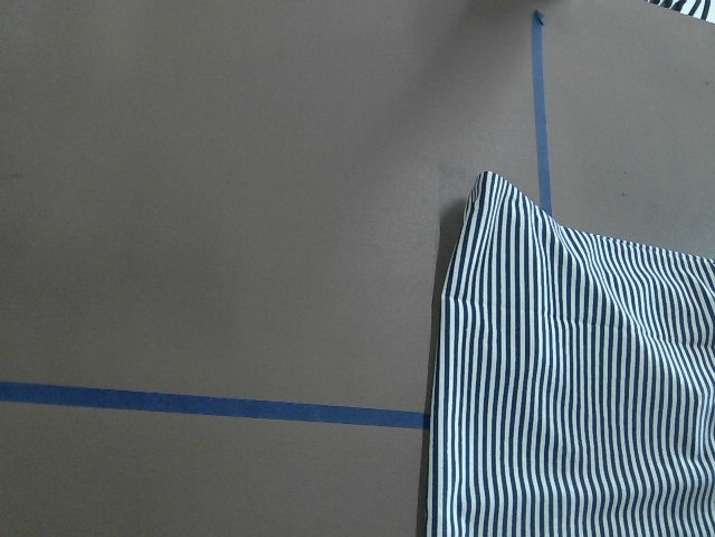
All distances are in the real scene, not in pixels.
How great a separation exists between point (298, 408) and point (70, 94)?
0.781 feet

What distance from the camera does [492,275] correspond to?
0.36 meters

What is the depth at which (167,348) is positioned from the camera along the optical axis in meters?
0.29

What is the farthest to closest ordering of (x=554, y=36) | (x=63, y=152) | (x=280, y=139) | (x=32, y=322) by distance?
(x=554, y=36)
(x=280, y=139)
(x=63, y=152)
(x=32, y=322)

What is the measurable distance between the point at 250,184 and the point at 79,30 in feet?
0.48

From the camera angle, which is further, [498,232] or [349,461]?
[498,232]

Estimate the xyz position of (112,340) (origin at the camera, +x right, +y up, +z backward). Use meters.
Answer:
(-0.137, -0.038, -0.289)

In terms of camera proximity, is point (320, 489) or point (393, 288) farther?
point (393, 288)

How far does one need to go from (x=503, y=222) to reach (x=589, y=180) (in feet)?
0.33

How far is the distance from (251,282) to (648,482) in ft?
0.96

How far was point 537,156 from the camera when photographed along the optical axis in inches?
16.04

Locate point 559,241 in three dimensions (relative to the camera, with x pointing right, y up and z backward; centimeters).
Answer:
(14.7, 2.2, -37.9)

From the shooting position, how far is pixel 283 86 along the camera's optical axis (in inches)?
14.27

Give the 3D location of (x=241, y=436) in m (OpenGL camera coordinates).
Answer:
(-0.065, -0.093, -0.293)

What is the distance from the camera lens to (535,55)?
17.12 inches

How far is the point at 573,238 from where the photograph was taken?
0.39 meters

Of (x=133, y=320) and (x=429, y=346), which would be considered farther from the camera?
(x=429, y=346)

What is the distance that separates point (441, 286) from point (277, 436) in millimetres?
144

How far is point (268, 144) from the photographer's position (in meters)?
0.35

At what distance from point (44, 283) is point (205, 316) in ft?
0.29

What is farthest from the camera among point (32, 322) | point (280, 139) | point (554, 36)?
point (554, 36)

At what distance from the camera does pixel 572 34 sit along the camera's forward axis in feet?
1.49

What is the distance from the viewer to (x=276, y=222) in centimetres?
33.3
